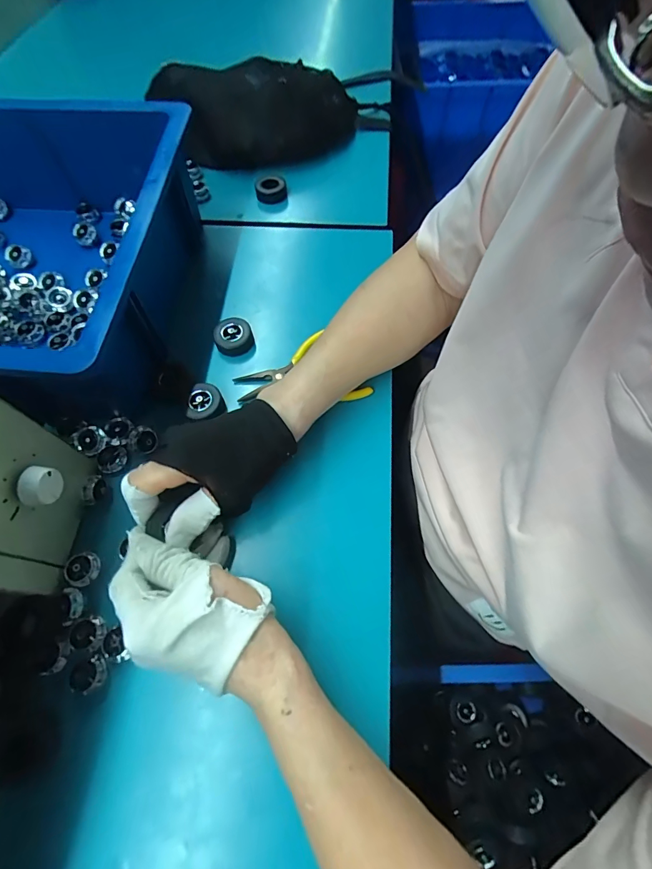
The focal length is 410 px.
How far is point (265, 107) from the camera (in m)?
0.496
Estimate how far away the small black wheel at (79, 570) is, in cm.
30.9
